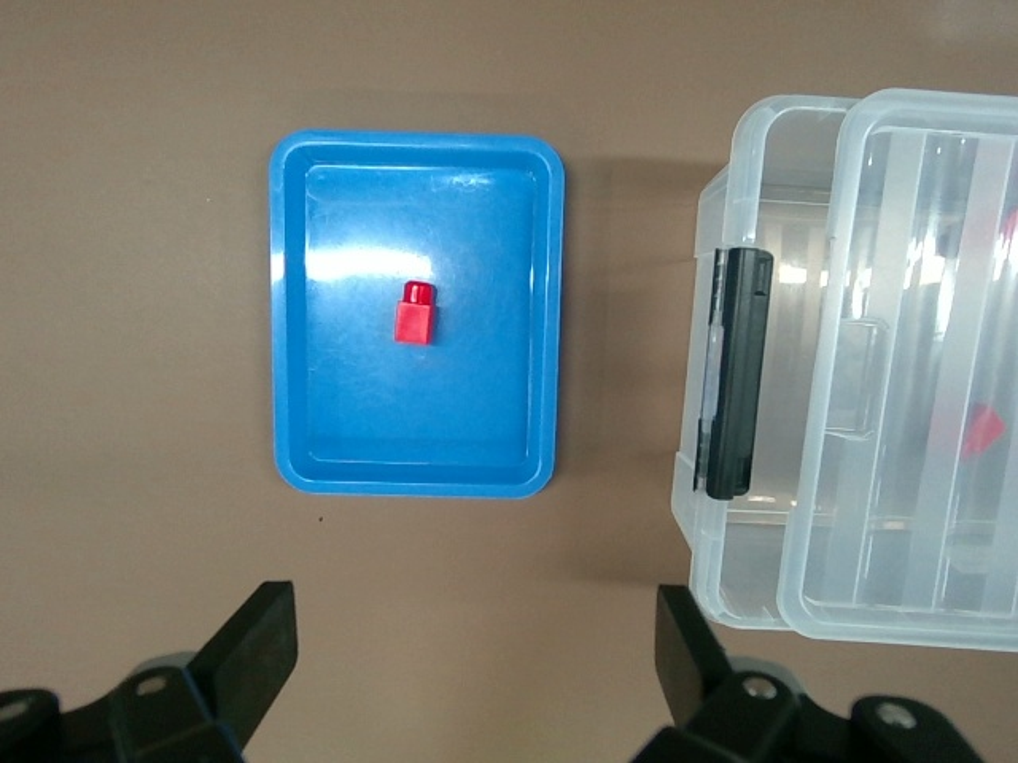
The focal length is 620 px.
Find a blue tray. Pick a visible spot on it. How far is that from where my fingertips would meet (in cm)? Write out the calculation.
Where the fingertips would meet: pixel (475, 621), depth ≈ 16.4 cm
Blue tray: pixel (376, 210), depth ≈ 57.8 cm
Ahead = object depth - fingertip depth = 57.8 - 16.4 = 41.4 cm
Right of the fingertips ≈ -11.9 cm
Down from the fingertips ≈ -22.9 cm
Total distance = sqrt(ahead^2 + right^2 + down^2) = sqrt(41.4^2 + (-11.9)^2 + (-22.9)^2) = 48.8 cm
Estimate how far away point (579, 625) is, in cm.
64.1
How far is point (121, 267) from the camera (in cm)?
58.1
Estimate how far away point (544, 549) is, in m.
0.629
